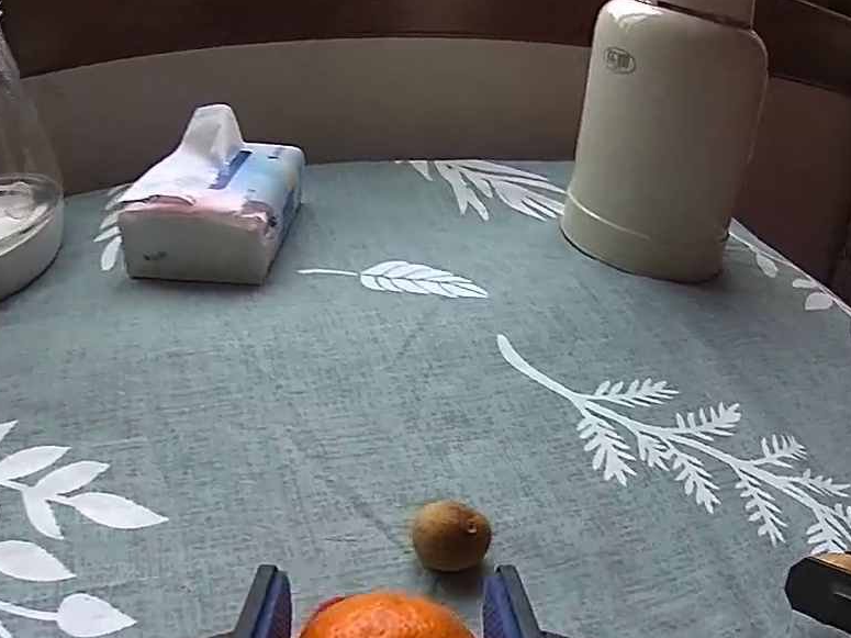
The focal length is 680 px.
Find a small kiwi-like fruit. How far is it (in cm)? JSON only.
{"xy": [449, 535], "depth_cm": 23.0}
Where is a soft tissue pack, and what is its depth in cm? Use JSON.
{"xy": [211, 215], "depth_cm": 37.2}
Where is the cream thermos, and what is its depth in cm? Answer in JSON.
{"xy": [667, 99], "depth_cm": 36.4}
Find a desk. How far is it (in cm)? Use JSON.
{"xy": [277, 403], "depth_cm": 30.6}
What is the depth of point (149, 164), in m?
0.58
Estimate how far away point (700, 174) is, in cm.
39.0
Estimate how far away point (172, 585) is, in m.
0.23
